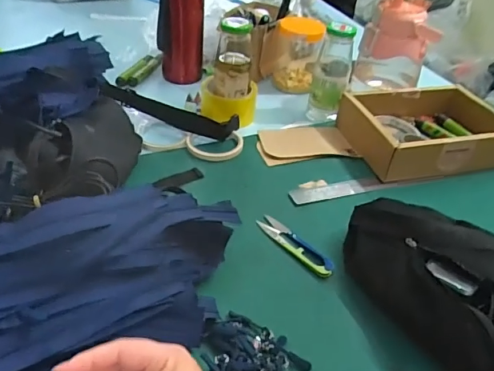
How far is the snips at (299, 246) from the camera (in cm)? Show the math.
Edge pixels: (257, 220), (331, 275)
Real span ≈ 11.4 cm
Span in the image = √((331 - 257)² + (275 - 220)²) = 92 px
Focal length ≈ 460 px
Distance from the camera = focal length × real span / span in the image = 460 × 11.4 / 92 = 57.0 cm
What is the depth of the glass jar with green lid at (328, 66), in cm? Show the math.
Edge pixels: (343, 23), (320, 121)
Real span ≈ 17.3 cm
Span in the image = √((343 - 320)² + (121 - 23)²) = 101 px
Distance from the camera = focal length × real span / span in the image = 460 × 17.3 / 101 = 78.8 cm
